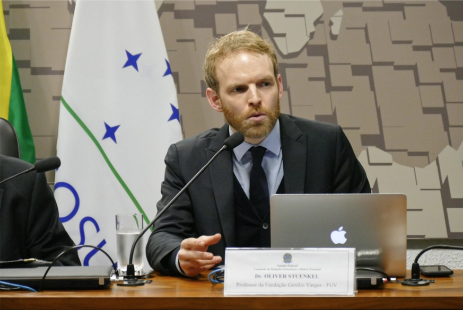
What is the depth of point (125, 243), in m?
5.59
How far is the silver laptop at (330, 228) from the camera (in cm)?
539.0
